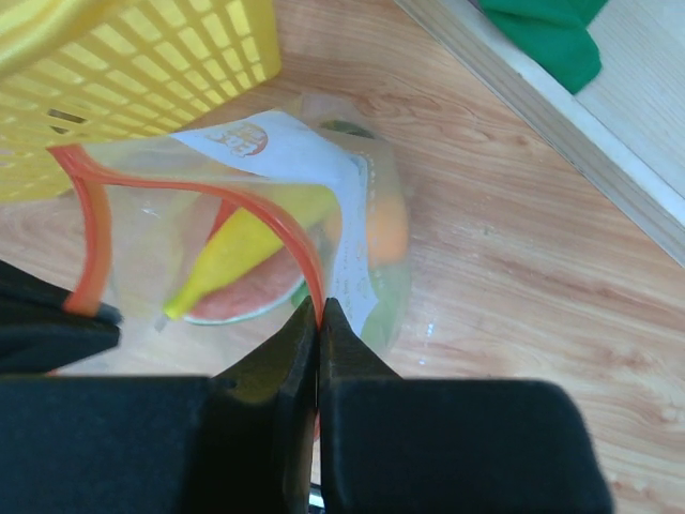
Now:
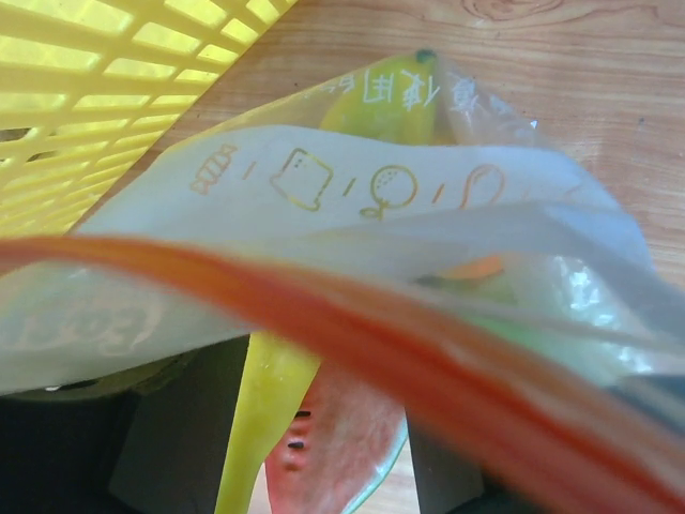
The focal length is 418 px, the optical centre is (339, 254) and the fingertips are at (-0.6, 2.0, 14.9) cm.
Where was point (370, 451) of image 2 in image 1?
[262, 298]
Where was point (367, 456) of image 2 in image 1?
[258, 299]
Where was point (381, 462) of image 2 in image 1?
[264, 306]
